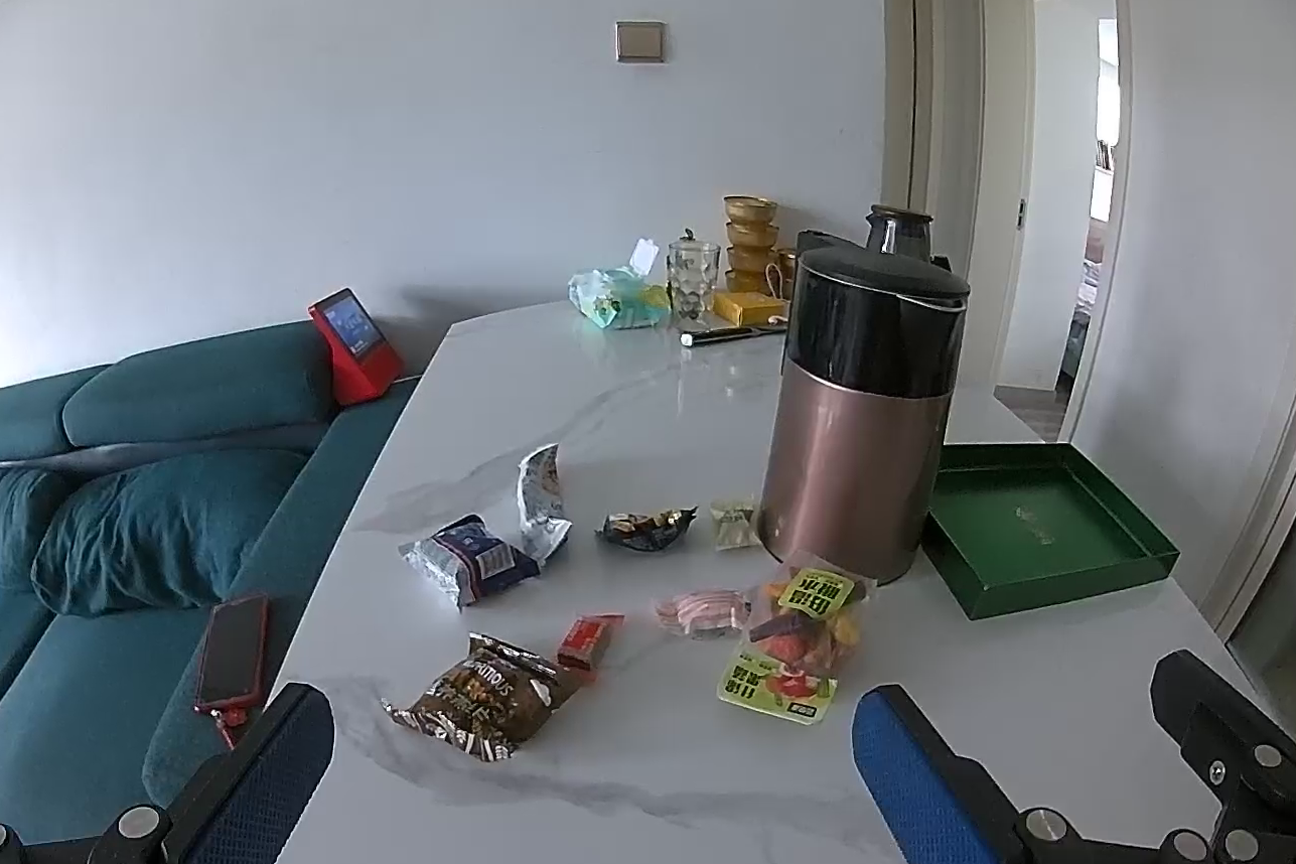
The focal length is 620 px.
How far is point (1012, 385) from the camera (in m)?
2.45
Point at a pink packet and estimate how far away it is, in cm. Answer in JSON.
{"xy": [697, 611], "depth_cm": 43.0}
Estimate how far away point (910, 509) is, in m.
0.43
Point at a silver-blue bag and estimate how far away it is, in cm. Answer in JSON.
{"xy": [467, 559], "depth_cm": 45.4}
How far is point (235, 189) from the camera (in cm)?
103.0
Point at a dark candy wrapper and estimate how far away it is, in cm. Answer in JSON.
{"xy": [648, 527], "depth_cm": 49.0}
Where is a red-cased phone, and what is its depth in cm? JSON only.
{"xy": [235, 651], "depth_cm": 57.1}
